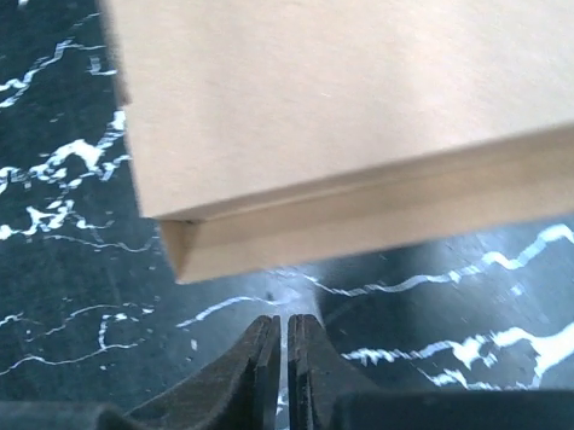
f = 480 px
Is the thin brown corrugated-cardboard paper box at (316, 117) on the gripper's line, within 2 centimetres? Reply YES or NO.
NO
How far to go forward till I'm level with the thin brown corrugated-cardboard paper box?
5.2 centimetres
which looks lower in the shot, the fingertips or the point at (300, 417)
the point at (300, 417)
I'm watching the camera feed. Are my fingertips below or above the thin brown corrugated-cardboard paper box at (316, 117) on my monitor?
below
